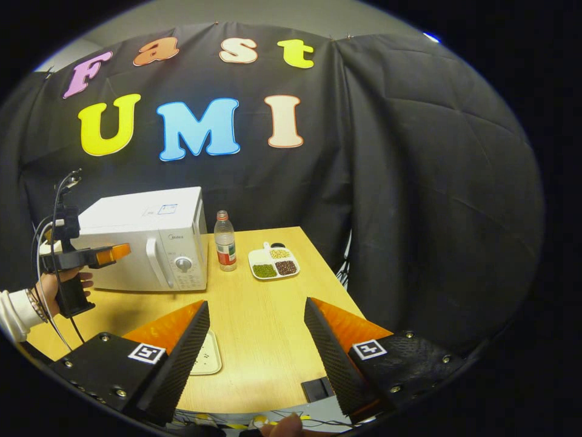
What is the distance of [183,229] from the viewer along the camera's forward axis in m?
0.375

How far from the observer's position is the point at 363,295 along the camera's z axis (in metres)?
0.827

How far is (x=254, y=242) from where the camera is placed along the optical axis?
0.746 meters

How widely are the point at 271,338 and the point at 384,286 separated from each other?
599 mm

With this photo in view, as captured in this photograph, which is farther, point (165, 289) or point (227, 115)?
point (227, 115)

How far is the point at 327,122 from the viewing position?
74.8cm

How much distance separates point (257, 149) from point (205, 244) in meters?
0.451

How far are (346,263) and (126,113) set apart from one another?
1.297 metres

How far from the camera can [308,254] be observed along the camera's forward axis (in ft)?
2.324

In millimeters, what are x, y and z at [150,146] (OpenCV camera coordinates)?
(-508, -317, 533)

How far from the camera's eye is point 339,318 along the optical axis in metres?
0.109

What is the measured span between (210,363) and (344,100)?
1141 millimetres

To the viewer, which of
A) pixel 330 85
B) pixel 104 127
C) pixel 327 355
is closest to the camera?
pixel 327 355

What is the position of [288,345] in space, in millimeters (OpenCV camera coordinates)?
(11, 330, 358)

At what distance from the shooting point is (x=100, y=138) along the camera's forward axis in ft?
1.347

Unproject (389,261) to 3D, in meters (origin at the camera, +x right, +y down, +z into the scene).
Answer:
(0.426, 0.196, 0.729)

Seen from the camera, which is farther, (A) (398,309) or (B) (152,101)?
(A) (398,309)

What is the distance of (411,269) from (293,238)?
536 mm

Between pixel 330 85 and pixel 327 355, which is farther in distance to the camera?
pixel 330 85

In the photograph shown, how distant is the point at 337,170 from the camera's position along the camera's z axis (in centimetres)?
82.2

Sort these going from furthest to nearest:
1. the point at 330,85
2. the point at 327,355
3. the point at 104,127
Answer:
the point at 330,85 > the point at 104,127 > the point at 327,355

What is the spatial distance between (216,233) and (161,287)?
0.247 meters

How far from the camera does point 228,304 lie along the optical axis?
453 millimetres
